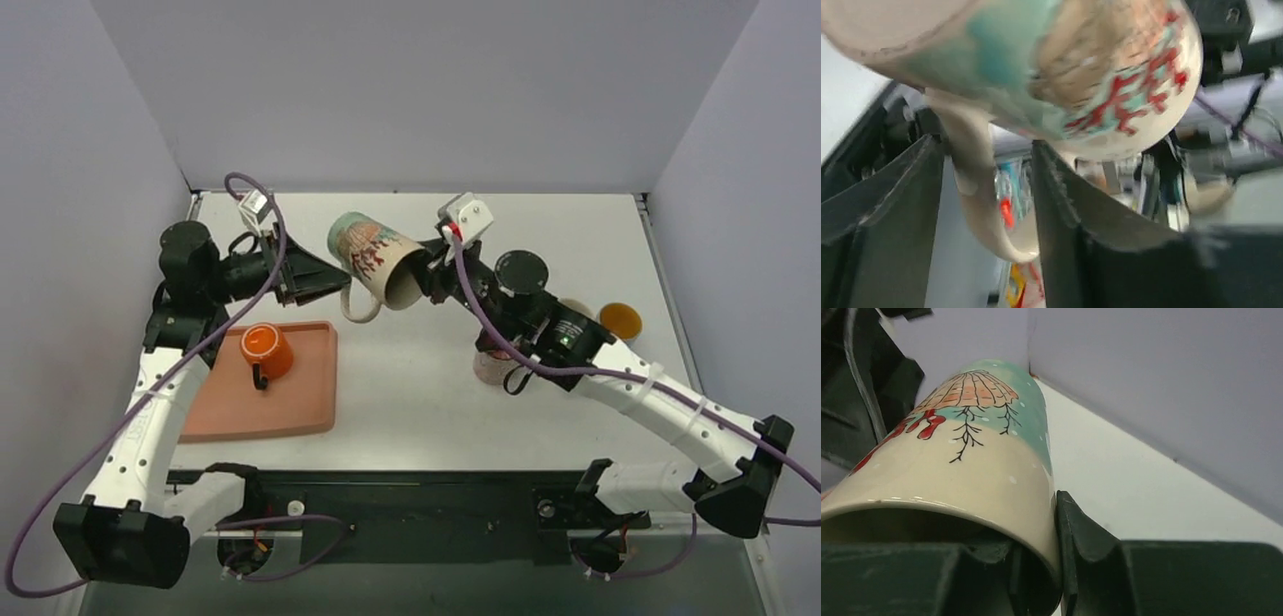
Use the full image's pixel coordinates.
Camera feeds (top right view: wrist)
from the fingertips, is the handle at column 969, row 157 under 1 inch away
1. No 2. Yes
2.
